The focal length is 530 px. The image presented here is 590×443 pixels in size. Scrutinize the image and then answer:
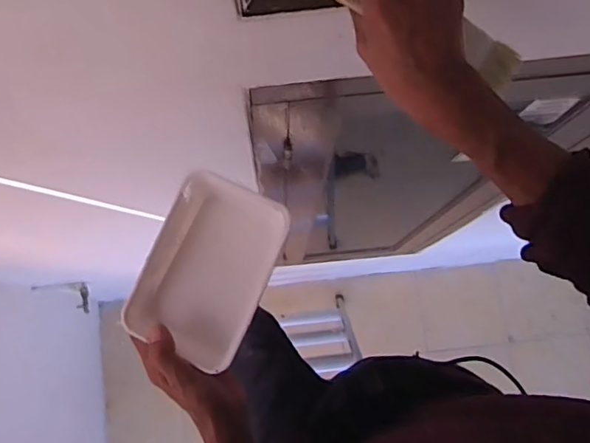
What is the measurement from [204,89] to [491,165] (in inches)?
16.17

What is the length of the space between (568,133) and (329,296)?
2053 mm

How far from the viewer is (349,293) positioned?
284.7 cm

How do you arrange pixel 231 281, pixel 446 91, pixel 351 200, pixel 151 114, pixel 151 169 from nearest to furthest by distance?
pixel 446 91 → pixel 231 281 → pixel 151 114 → pixel 151 169 → pixel 351 200

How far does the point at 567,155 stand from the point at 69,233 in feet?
5.986

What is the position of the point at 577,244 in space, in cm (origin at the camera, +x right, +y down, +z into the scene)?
(21.5, 1.8, 41.0)

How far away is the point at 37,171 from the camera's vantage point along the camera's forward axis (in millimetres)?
744

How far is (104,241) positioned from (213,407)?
1.644m

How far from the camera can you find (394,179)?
2.707 meters

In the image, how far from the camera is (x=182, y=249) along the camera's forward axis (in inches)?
21.11

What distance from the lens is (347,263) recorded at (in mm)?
2767

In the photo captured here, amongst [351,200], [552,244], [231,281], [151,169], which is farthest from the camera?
[351,200]

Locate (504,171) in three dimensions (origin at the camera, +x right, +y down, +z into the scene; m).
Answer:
(0.154, -0.037, 0.393)

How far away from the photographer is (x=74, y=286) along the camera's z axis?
6.392 feet

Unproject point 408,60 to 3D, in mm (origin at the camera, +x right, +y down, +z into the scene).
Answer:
(81, -114, 379)

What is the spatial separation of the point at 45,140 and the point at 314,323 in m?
1.812

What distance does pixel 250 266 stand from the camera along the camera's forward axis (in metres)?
0.514

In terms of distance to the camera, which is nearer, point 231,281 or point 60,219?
point 231,281

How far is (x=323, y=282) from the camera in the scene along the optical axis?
2.823 meters

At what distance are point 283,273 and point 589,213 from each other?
2379 mm

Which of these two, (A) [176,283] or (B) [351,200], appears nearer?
(A) [176,283]

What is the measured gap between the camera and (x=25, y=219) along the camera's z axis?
5.858 feet

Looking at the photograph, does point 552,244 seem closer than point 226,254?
Yes
